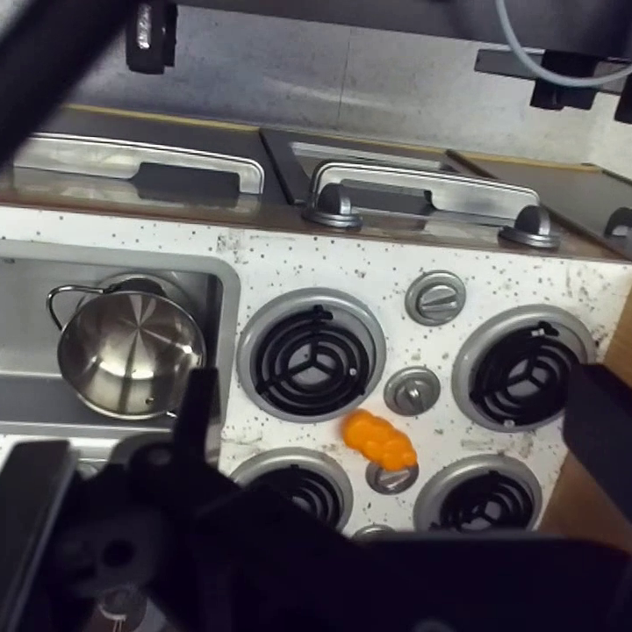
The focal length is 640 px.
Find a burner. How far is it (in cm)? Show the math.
Location: (519, 380)
Edge pixels: (481, 411), (567, 346)
Size in the image = √((567 - 481)² + (411 - 346)²) = 108 px
Physical size ≈ 9.8 cm
Depth = focal length · physical size / size in the image = 640 · 9.8 / 108 = 58.1 cm
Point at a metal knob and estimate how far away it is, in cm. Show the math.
Location: (433, 299)
Edge pixels: (406, 302), (465, 294)
Size in the image = √((465 - 406)² + (302 - 294)²) = 60 px
Physical size ≈ 5.2 cm
Depth = focal length · physical size / size in the image = 640 · 5.2 / 60 = 55.5 cm
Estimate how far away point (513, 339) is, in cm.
58.6
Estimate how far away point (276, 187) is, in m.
0.687
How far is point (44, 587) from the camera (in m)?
0.083
